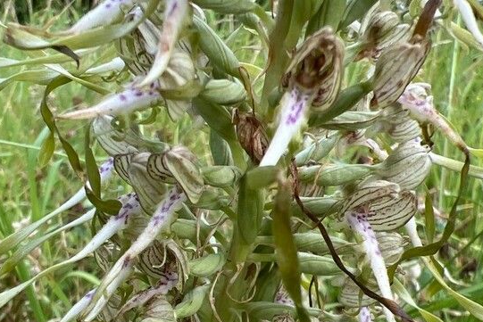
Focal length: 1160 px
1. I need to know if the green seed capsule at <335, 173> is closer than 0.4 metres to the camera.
Yes.
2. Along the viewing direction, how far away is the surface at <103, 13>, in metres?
Depth: 0.16 metres.
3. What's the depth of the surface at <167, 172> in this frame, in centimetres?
Around 17 centimetres.
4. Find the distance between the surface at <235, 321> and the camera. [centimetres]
Approximately 19 centimetres.
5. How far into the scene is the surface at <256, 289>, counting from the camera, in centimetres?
The depth is 19 centimetres.
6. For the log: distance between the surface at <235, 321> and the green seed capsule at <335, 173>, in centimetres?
Straight line: 3 centimetres.
